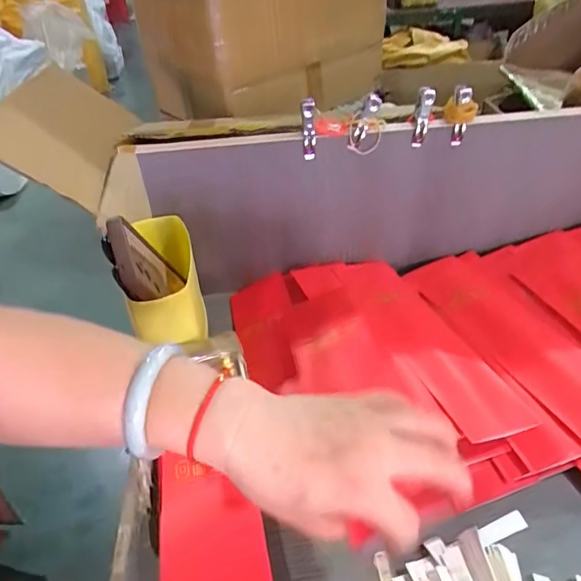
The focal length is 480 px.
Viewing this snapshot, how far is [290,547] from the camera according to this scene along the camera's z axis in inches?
14.75

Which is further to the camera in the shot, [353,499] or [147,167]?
[147,167]

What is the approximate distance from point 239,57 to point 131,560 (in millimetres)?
741

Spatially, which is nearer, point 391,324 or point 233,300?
point 391,324

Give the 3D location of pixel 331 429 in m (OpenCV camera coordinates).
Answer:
(0.023, 0.076, 0.262)

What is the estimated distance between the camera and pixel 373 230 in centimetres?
59.5

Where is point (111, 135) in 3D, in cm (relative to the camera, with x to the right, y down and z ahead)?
(-40.7, -35.2, 107.9)

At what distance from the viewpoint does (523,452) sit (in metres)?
0.405

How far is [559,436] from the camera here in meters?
0.406

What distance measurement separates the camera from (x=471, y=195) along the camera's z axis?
55.8 centimetres

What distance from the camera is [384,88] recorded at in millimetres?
1807

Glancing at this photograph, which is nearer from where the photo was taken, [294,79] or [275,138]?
[275,138]

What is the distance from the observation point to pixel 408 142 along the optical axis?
0.514m

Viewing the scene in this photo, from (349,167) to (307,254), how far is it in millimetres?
138

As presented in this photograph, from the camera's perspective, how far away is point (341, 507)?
0.252 m

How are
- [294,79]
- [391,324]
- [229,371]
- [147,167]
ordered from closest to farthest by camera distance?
[229,371]
[391,324]
[147,167]
[294,79]

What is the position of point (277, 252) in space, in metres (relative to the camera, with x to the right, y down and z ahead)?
(-0.017, -0.051, 0.626)

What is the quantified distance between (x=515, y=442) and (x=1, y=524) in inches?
41.20

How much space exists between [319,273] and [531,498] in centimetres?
30.9

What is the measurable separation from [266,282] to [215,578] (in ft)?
1.174

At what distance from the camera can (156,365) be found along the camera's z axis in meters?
0.273

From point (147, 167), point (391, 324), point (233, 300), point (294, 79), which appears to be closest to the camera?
point (391, 324)

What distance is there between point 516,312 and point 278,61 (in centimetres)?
63.0
